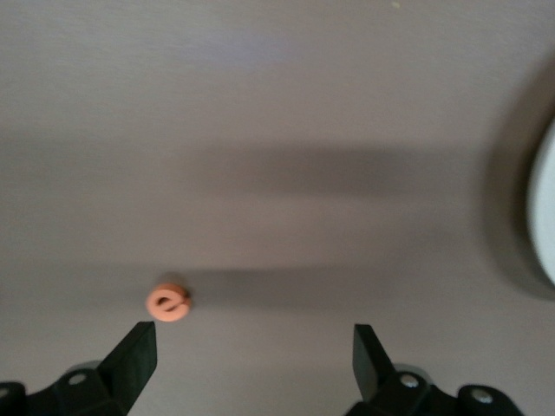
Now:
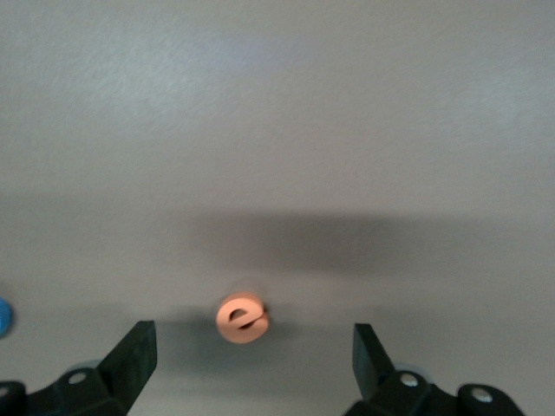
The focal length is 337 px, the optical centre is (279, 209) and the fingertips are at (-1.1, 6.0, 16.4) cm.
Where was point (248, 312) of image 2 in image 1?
[171, 300]
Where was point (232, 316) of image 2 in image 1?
[160, 301]
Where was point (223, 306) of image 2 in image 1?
[151, 293]
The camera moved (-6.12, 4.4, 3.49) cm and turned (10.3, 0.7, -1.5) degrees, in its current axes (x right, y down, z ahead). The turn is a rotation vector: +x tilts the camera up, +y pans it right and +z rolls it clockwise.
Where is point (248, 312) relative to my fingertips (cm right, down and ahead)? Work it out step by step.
Same point in image 1: (171, 300)
Lens distortion: small
Corrected for the turn = (171, 300) rotated by (-10.3, -0.7, 1.5) degrees = (156, 366)
Disparity in x = 156 − 248 = -92 px
Pixels from centre = 156 − 279 = -123 px
Depth = (focal length × move right − pixels from centre × move ahead) ÷ disparity = (337 × (-6.12) − (-123) × 3.49) ÷ (-92) = (-2062.44 − (-429.27)) ÷ (-92) = -1633.17 ÷ (-92) = 17.8 cm
Right of the camera = (x − centre x) × depth ÷ focal length = (248 − 279) × 17.8 ÷ 337 = -1.6 cm
Down from the camera = (y − centre y) × depth ÷ focal length = (312 − 209) × 17.8 ÷ 337 = 5.4 cm
From the fingertips = (right, down, depth) − fingertips = (-1.6, 5.4, 17.8) − (-1.1, 6.0, 16.4) = (-0.5, -0.6, 1.4) cm
Between the fingers? maybe
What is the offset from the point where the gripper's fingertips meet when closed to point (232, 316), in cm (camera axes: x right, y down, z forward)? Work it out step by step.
Same point in image 1: (160, 301)
Lens distortion: small
Corrected for the turn = (160, 301) rotated by (-10.3, -0.7, 1.5) degrees = (144, 367)
Disparity in x = 144 − 232 = -88 px
Pixels from centre = 144 − 279 = -135 px
Depth = (focal length × move right − pixels from centre × move ahead) ÷ disparity = (337 × (-6.12) − (-135) × 3.49) ÷ (-88) = (-2062.44 − (-471.15)) ÷ (-88) = -1591.29 ÷ (-88) = 18.1 cm
Right of the camera = (x − centre x) × depth ÷ focal length = (232 − 279) × 18.1 ÷ 337 = -2.5 cm
Down from the camera = (y − centre y) × depth ÷ focal length = (316 − 209) × 18.1 ÷ 337 = 5.7 cm
From the fingertips = (right, down, depth) − fingertips = (-2.5, 5.7, 18.1) − (-1.1, 6.0, 16.4) = (-1.4, -0.3, 1.7) cm
Between the fingers? no
